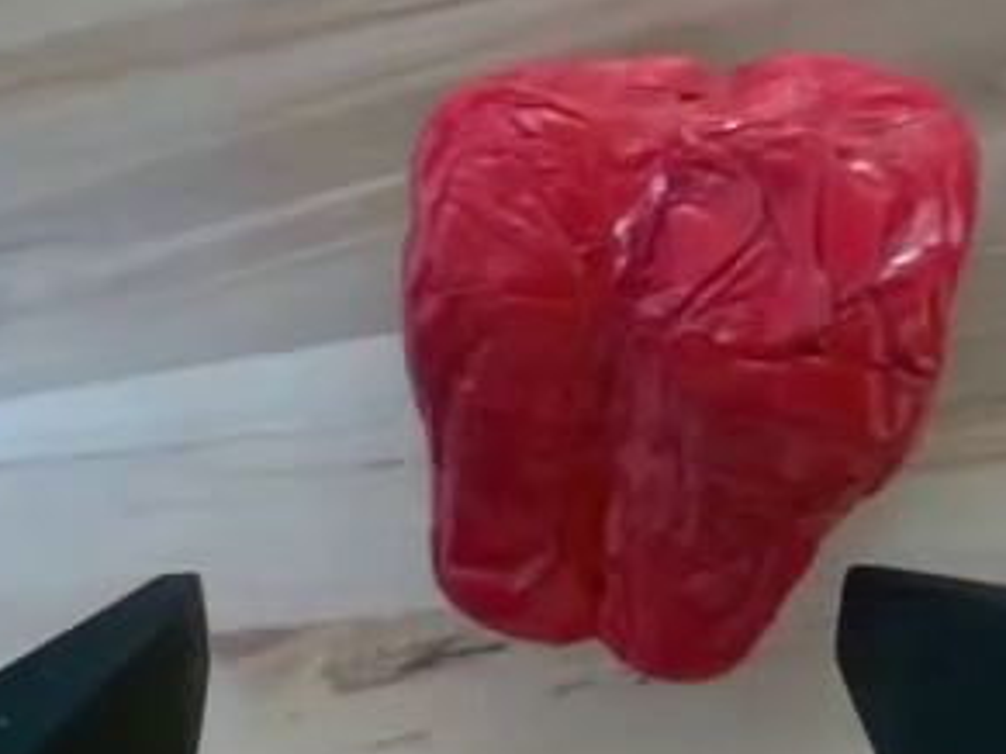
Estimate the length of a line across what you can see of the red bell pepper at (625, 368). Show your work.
Actual size ≈ 5.2 cm
Endpoints: (409, 368), (942, 368)
Apparent size = 942 - 409 = 533 px
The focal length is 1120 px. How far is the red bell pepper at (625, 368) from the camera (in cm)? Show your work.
Depth = focal length * actual size / apparent size = 1120 * 5.2 / 533 = 10.9 cm
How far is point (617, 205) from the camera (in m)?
0.107
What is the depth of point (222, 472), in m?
0.181
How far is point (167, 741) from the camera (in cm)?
9.2
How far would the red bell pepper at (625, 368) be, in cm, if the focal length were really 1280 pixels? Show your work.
Depth = focal length * actual size / apparent size = 1280 * 5.2 / 533 = 12.5 cm
